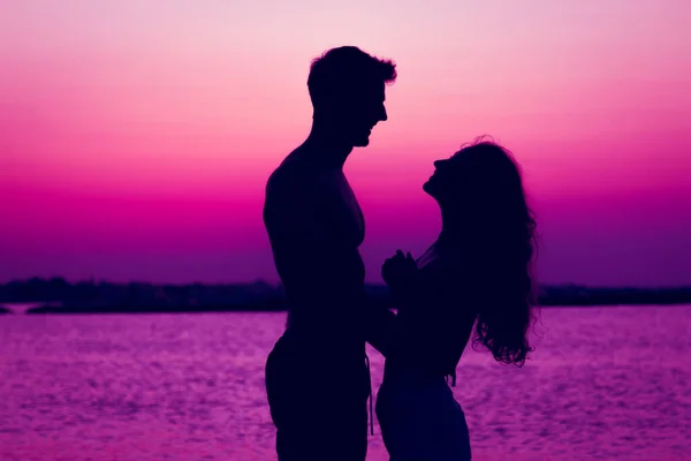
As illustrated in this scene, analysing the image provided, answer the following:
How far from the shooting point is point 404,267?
11.3 feet

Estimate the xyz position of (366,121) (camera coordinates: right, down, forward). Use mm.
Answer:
(74, -379, 3713)

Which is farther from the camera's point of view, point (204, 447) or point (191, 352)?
point (191, 352)

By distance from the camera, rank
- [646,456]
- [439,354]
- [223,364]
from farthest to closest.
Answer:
[223,364]
[646,456]
[439,354]

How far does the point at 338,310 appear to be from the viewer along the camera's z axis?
11.7 feet

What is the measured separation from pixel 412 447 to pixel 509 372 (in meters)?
34.5

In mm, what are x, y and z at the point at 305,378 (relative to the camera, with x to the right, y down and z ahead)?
(-137, 509, 3664)

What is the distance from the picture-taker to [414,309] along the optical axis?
3.43 meters

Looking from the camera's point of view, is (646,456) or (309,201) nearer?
(309,201)

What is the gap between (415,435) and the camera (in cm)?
340

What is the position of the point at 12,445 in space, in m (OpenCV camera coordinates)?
(-5.63, 3.63, 18.02)

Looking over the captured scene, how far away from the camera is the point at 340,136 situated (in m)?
3.70

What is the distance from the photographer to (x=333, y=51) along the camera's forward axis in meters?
3.62

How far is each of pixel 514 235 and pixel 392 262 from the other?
0.41 metres

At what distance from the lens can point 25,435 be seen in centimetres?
1953

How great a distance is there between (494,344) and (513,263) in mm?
324

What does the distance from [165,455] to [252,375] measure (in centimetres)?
1857

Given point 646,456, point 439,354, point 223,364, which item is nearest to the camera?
point 439,354

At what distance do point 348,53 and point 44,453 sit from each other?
48.6ft

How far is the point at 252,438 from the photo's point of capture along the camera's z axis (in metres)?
19.1

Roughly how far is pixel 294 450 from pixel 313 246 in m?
0.74

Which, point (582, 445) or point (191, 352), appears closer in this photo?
point (582, 445)

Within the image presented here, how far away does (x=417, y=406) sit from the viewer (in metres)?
3.41
